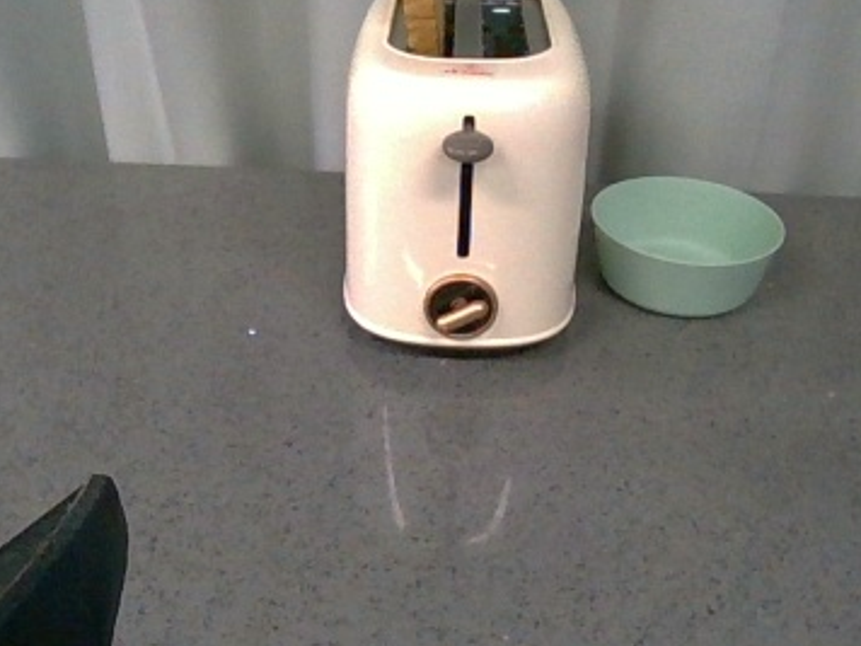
The toaster at [467, 141] sits 457 mm from the camera.
